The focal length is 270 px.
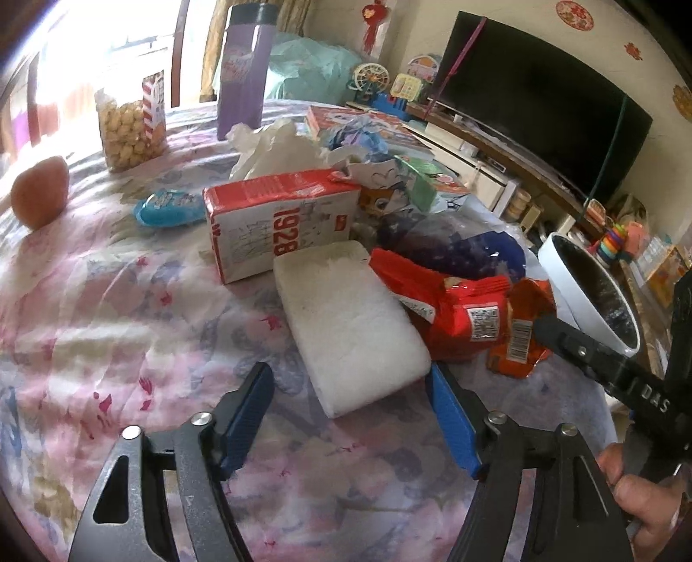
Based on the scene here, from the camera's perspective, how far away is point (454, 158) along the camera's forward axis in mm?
1116

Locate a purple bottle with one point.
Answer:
(242, 69)

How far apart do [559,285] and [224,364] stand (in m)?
0.34

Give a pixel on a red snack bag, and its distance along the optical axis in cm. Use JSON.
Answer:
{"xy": [450, 311], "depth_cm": 13.2}

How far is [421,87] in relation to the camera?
1164 millimetres

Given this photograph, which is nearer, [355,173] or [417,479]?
[417,479]

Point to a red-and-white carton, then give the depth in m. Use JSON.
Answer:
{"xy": [277, 225], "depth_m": 0.156}

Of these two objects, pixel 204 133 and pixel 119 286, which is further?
pixel 204 133

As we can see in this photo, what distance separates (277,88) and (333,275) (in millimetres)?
1499

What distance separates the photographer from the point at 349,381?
119mm

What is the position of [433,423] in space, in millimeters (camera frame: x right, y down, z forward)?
(49, 76, 146)

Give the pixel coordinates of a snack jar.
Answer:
[129,121]

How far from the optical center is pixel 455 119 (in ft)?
3.73

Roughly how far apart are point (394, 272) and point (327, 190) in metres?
0.07

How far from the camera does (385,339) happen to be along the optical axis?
13.1 cm

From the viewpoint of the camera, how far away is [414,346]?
0.427 ft

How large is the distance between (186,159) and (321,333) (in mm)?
306

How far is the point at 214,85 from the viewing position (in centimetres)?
124.4

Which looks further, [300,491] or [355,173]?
[355,173]

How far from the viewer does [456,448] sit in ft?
0.26

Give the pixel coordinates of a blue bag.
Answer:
(471, 250)

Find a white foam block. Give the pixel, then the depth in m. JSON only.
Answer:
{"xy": [350, 324], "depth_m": 0.135}

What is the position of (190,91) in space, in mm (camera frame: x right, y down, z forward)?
(-1152, -1477, 1287)
